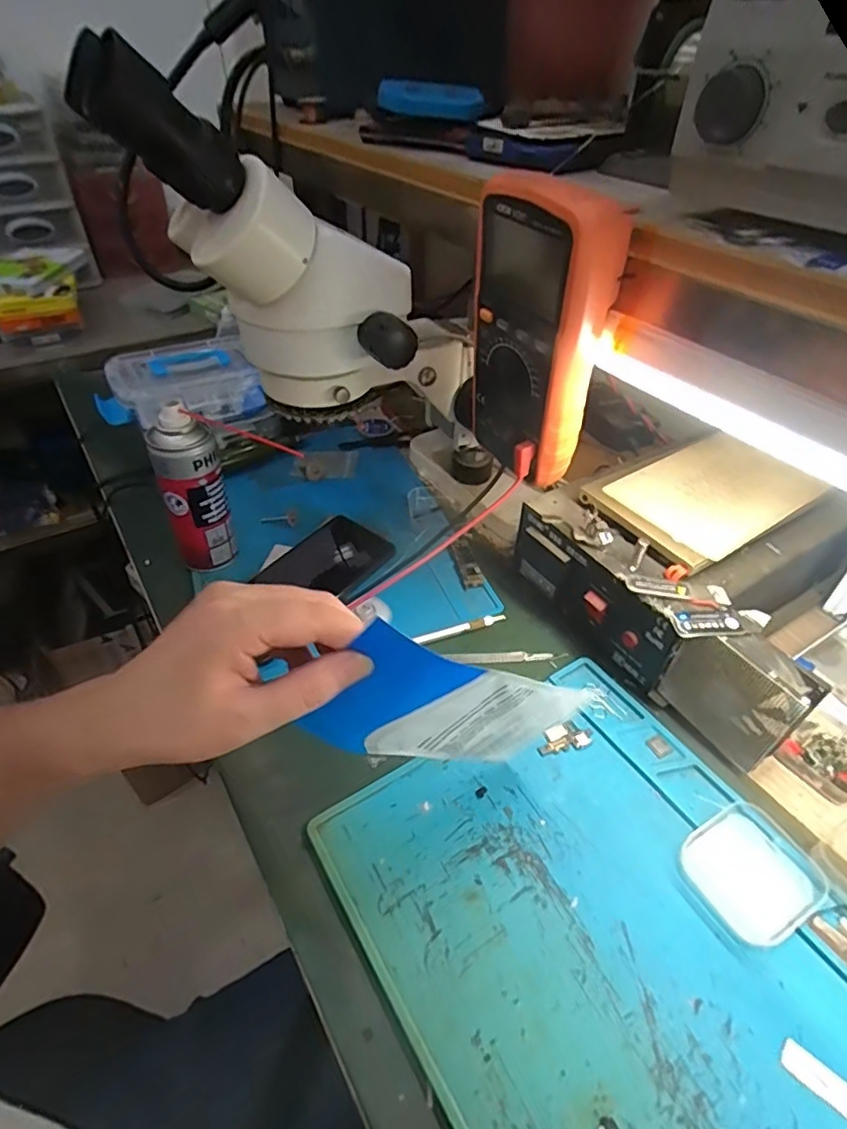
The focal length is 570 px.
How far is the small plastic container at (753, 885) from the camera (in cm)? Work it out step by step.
Opposite edges: (705, 822), (798, 927)
True size ~ 8.4 cm
Size in pixels = sqrt((798 - 705)**2 + (927 - 822)**2) = 140 px
Depth = focal length * true size / size in pixels = 570 * 8.4 / 140 = 34.2 cm
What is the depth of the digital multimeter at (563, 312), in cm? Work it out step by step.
Opposite edges: (565, 182), (503, 466)
True size ~ 18.8 cm
Size in pixels = sqrt((565 - 503)**2 + (466 - 182)**2) = 291 px
Depth = focal length * true size / size in pixels = 570 * 18.8 / 291 = 36.8 cm
